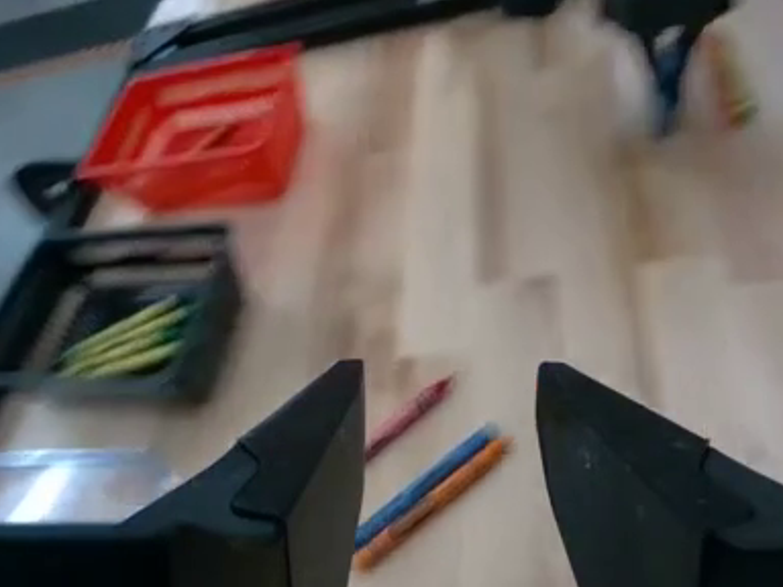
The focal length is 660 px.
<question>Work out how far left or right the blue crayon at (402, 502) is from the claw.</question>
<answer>Left by 0.6 cm.</answer>
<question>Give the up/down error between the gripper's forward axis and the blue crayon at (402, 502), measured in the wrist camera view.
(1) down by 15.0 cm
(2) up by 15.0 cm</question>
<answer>(1)</answer>
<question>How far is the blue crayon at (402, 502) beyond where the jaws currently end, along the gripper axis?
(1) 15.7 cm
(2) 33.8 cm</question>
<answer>(1)</answer>
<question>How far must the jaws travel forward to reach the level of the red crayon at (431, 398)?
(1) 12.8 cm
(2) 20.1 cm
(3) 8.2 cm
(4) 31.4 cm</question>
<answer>(2)</answer>
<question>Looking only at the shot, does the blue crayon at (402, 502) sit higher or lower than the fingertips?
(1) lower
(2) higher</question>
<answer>(1)</answer>
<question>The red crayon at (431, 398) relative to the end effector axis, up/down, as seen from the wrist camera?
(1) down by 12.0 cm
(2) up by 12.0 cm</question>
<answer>(1)</answer>
